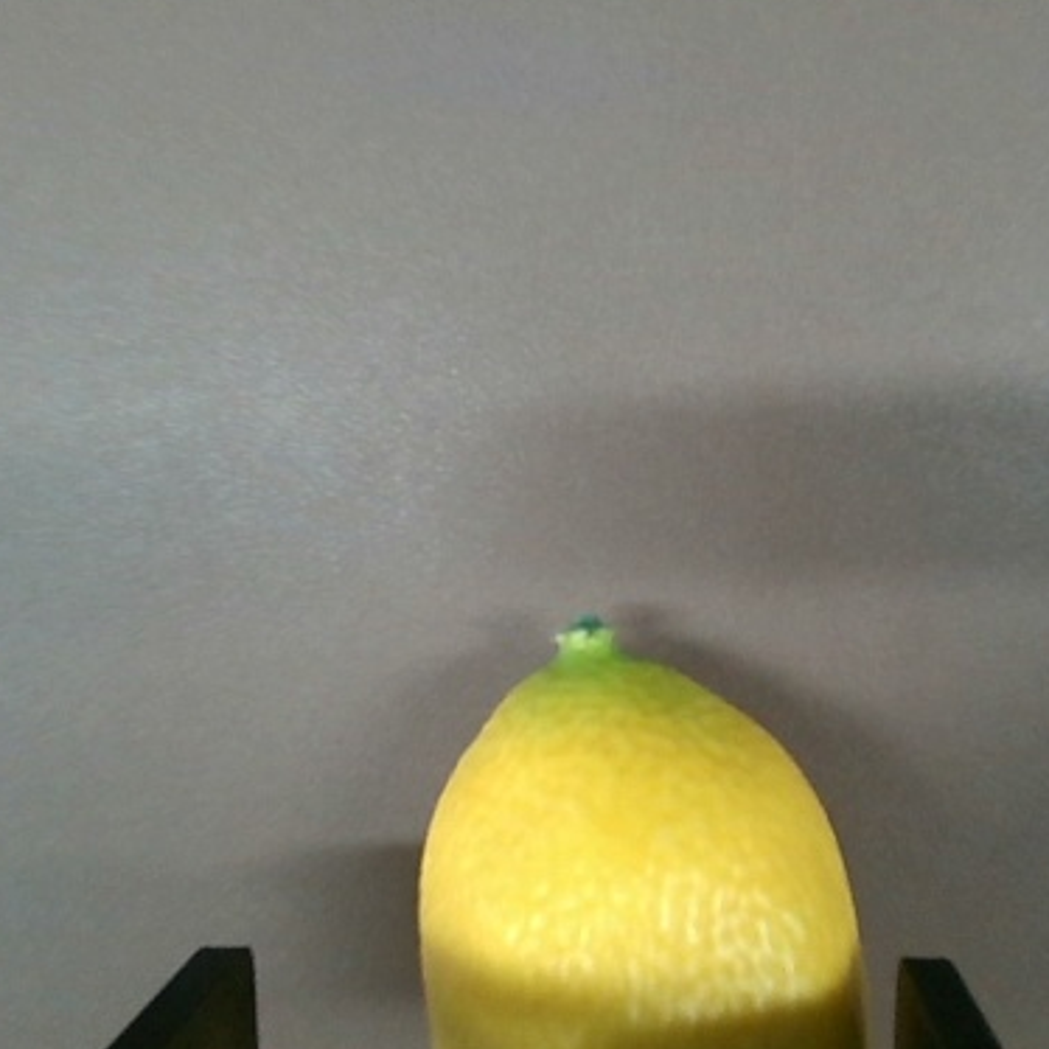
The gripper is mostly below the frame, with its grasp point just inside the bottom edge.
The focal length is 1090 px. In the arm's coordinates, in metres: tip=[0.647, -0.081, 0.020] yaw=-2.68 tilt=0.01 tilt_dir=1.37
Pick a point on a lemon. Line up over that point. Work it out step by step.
Lemon: at (640, 938)
Where the gripper would land: (577, 1009)
Offset right in the image ≈ 0.010 m
Offset up in the image ≈ 0.025 m
Image right, in the arm's axes = (cos(yaw), sin(yaw)) = (cos(-2.68), sin(-2.68)) = (-0.895, -0.445)
Image up, in the arm's axes = (-sin(yaw), cos(yaw)) = (0.445, -0.895)
Move = offset right · image right + offset up · image up = 0.010 · (-0.895, -0.445) + 0.025 · (0.445, -0.895) = (0.002, -0.027) m
Goal = tip + move = (0.647, -0.081) + (0.002, -0.027) = (0.649, -0.108) m
Distance to move = √(0.002² + (-0.027)²) = 0.027 m
Already lined up (within 0.02 m)? 0.027 ≥ 0.02, so no
